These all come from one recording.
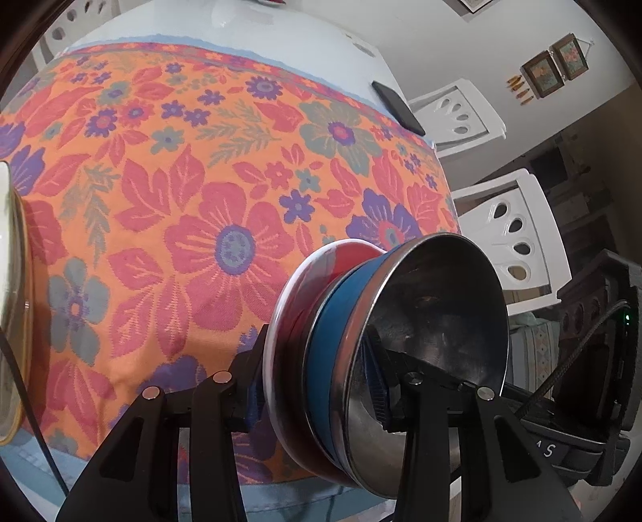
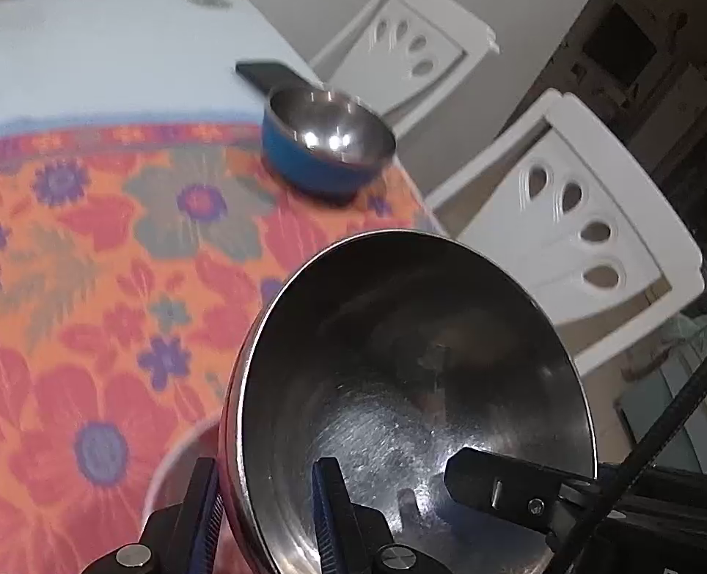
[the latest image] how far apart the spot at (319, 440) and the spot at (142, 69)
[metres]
0.499 metres

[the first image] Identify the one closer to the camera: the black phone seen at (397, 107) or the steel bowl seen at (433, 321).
That would be the steel bowl.

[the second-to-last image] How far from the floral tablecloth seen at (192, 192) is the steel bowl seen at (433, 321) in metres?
The distance is about 0.190 metres.

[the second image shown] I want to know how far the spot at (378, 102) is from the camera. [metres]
0.808 metres, roughly.

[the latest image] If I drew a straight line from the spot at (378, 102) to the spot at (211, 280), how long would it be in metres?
~0.637 metres

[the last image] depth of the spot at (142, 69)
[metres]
0.453 metres.

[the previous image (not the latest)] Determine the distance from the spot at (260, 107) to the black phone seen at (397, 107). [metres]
Close to 0.321 metres.

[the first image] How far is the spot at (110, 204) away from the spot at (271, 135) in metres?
It's about 0.163 metres.

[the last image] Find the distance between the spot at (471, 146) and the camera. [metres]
I'd say 1.647 metres.

